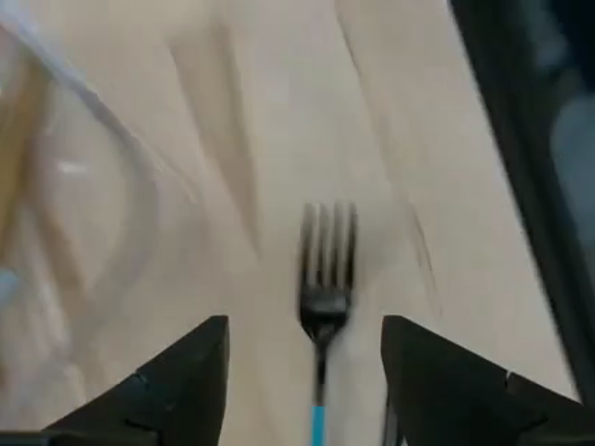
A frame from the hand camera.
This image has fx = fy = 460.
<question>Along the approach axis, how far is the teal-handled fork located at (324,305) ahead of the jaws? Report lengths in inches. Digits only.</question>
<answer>4.2</answer>
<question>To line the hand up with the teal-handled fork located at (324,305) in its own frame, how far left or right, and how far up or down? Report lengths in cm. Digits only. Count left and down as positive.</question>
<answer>[-1.7, 4.3]</answer>
